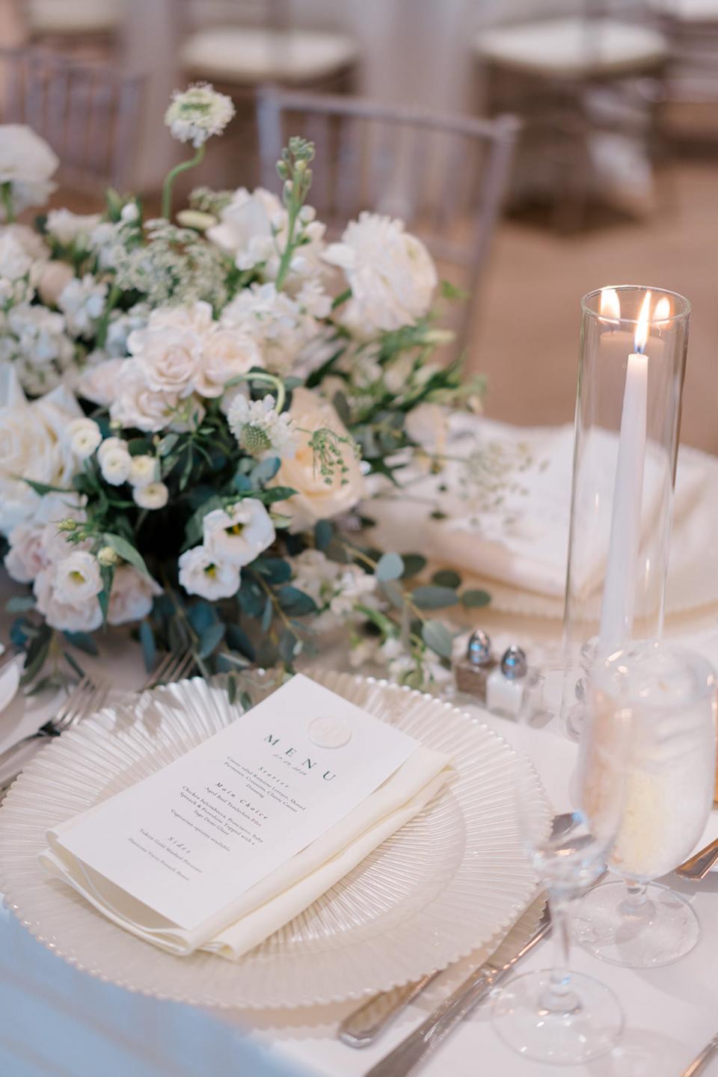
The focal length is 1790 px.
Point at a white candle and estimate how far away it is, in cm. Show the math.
Position in the image: (627, 499)
Edges: (612, 651), (647, 292)
Apparent size = sqrt((647 - 612)**2 + (651 - 292)**2) = 361 px
True size ~ 22.6 cm
Depth = focal length * true size / apparent size = 1790 * 22.6 / 361 = 112.1 cm
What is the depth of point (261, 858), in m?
1.08
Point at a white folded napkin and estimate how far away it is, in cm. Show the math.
Position in the image: (279, 882)
Edges: (114, 921), (450, 772)
Apparent size = sqrt((450 - 114)**2 + (921 - 772)**2) = 368 px
True size ~ 22.0 cm
Depth = focal length * true size / apparent size = 1790 * 22.0 / 368 = 107.0 cm
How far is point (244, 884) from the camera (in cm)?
106.0
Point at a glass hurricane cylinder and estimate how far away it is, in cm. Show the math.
Position in the image: (621, 473)
Edges: (576, 728), (641, 289)
Apparent size = sqrt((641 - 576)**2 + (728 - 289)**2) = 444 px
True size ~ 28.3 cm
Depth = focal length * true size / apparent size = 1790 * 28.3 / 444 = 114.1 cm
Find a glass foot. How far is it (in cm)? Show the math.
Position in the image: (554, 1025)
Edges: (492, 1013), (622, 1025)
Apparent size = sqrt((622 - 492)**2 + (1025 - 1013)**2) = 131 px
True size ~ 7.4 cm
Depth = focal length * true size / apparent size = 1790 * 7.4 / 131 = 101.1 cm
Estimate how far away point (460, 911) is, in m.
1.05
